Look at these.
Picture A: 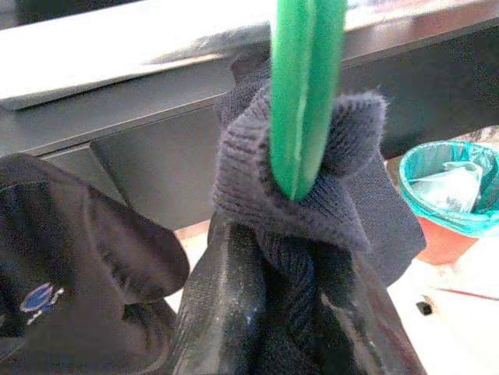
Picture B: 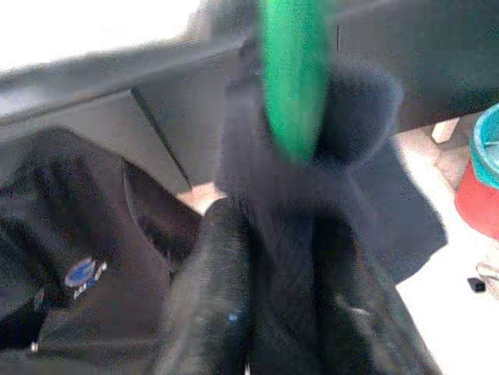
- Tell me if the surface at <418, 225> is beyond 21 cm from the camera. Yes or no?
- no
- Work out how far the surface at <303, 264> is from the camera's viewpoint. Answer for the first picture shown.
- 6.3 cm
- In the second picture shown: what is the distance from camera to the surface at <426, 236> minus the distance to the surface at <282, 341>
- 5.6 cm
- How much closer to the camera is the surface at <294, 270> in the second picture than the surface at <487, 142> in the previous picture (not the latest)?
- 80.4 cm
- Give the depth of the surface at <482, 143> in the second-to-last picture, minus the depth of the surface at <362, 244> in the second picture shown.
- 80.8 cm
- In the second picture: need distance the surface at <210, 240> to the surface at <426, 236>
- 9.1 cm
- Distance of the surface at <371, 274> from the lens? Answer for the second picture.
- 6.0 cm
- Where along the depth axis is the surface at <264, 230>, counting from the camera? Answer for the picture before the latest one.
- 6.4 cm
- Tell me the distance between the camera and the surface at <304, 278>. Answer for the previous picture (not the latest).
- 6.3 cm
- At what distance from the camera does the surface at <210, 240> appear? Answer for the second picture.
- 6.4 cm
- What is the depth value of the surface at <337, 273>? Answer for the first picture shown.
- 6.2 cm
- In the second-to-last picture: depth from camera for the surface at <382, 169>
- 11.6 cm
